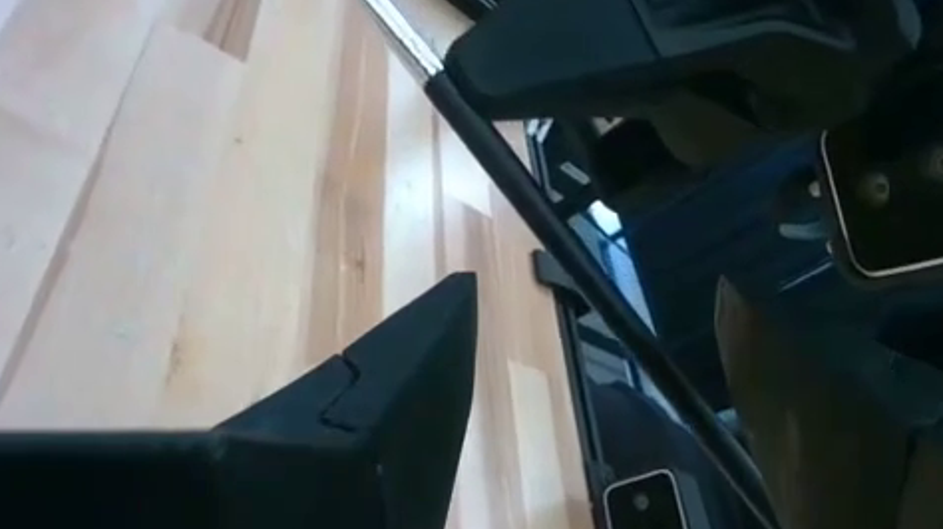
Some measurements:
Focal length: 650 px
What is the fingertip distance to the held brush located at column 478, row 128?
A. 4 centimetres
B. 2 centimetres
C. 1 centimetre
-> A
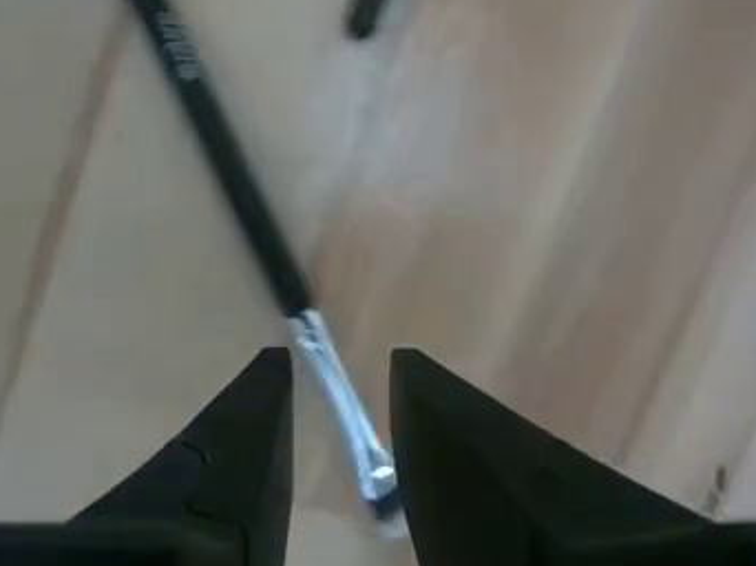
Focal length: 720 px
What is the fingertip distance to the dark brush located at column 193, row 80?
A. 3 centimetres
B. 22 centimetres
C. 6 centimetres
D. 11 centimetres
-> C
